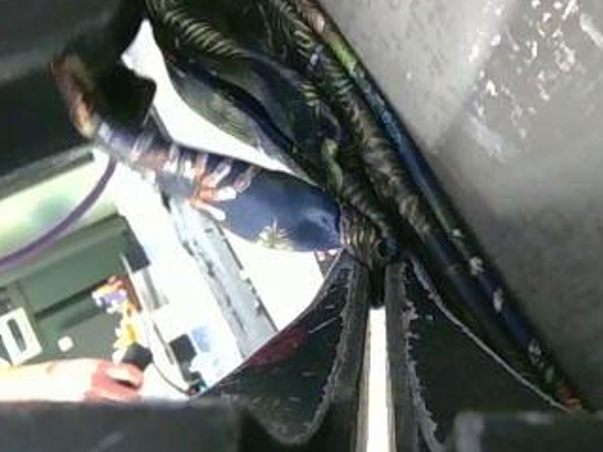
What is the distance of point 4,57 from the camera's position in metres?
0.129

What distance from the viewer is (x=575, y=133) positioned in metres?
0.085

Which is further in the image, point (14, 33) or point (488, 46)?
point (14, 33)

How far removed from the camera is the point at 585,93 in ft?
0.264

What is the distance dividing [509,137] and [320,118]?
45 mm

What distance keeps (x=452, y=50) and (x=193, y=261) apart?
389 mm

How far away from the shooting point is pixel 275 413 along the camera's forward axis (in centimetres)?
7.4

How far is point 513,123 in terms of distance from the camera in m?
0.097

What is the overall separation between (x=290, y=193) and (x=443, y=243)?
31 mm

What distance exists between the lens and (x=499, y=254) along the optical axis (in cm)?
11.8

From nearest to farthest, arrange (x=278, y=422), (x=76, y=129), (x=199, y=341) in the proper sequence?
(x=278, y=422)
(x=76, y=129)
(x=199, y=341)

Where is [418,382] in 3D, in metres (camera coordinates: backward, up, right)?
(-0.083, -0.017, 0.013)

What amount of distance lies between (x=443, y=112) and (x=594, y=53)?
0.038 meters

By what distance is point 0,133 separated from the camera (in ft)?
0.536

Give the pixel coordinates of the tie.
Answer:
(269, 59)

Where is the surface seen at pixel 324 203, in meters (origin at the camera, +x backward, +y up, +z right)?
(-0.136, 0.004, 0.004)

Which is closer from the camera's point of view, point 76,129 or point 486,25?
point 486,25

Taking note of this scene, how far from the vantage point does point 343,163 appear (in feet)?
0.439
